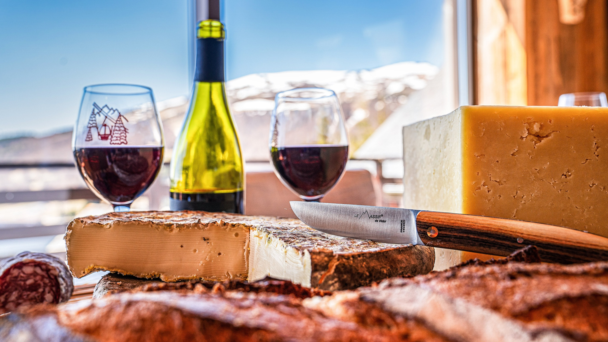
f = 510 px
Give the depth of the wine bottle at pixel (208, 136) relative to the camera. -> approx. 54.8 cm
Can you tell if the wine glass at pixel (118, 142) is more than 20 cm away from the camera? Yes or no? -> yes
need distance the wine glass at pixel (118, 142) to the wine bottle at pixel (208, 136) -> approx. 12.8 cm
